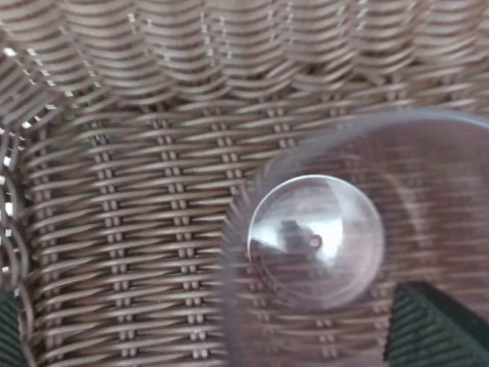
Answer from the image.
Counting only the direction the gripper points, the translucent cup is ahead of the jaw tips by 8.0 cm.
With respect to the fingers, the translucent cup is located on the right.
